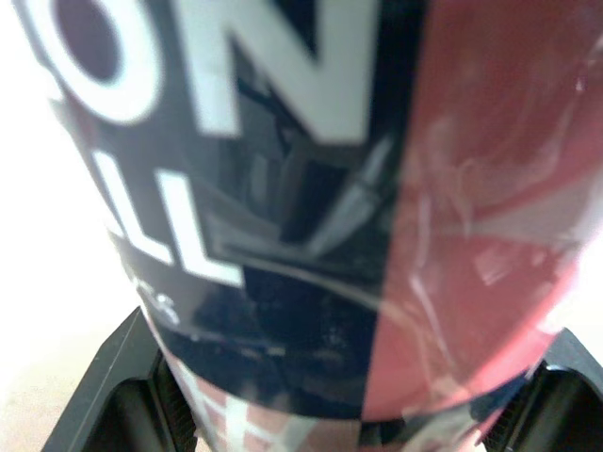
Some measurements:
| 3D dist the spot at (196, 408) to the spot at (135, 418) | 0.01 m. |
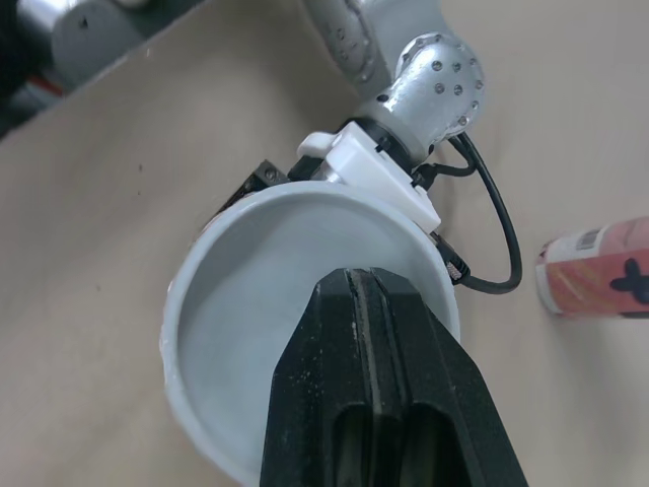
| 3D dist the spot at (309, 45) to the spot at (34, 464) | 0.26 m. |
